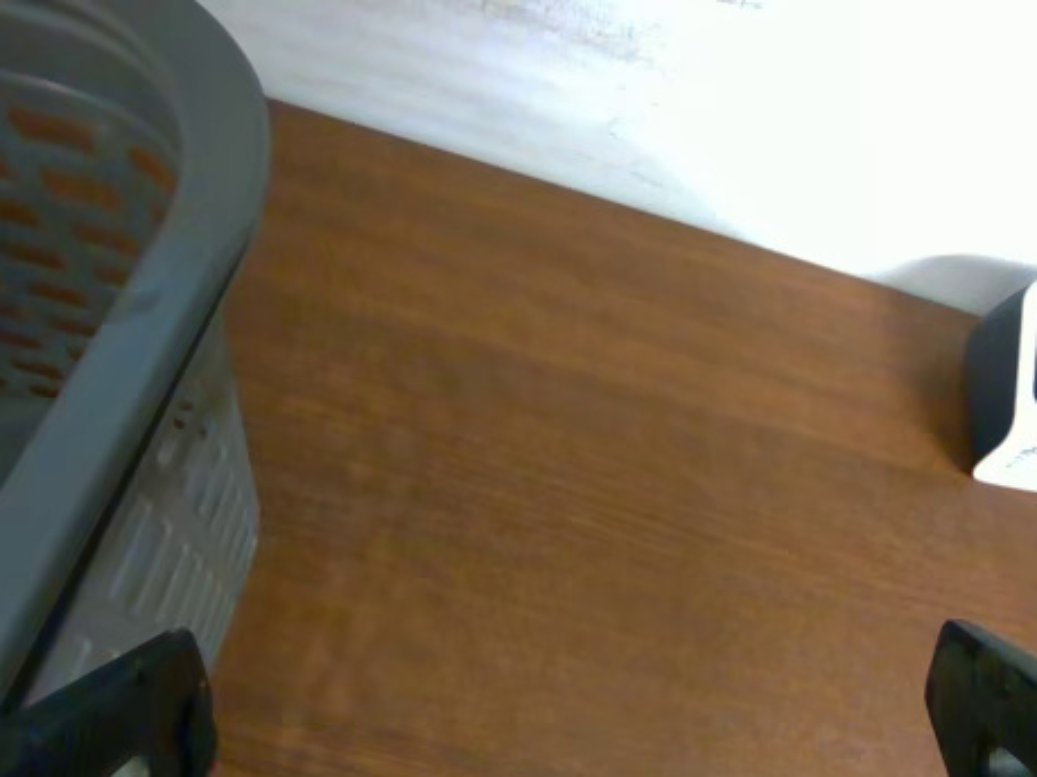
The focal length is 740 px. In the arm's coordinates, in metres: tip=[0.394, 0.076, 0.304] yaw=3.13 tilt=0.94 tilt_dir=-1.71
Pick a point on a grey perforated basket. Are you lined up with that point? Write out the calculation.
Grey perforated basket: pixel (62, 145)
Going straight down, the gripper lands at: (463, 756)
Offset right in the image ≈ -0.148 m
Offset up in the image ≈ 0.162 m
Image right, in the arm's axes = (cos(yaw), sin(yaw)) = (cos(3.13), sin(3.13)) = (-1.000, 0.012)
Image up, in the arm's axes = (-sin(yaw), cos(yaw)) = (-0.012, -1.000)
Move = offset right * image right + offset up * image up = -0.148 * (-1.000, 0.012) + 0.162 * (-0.012, -1.000) = (0.146, -0.164) m
Goal = tip + move = (0.394, 0.076) + (0.146, -0.164) = (0.540, -0.088) m
Length of the move = sqrt(0.146^2 + (-0.164)^2) = 0.220 m
Lined up (within 0.02 m)? 0.220 >= 0.02, so no
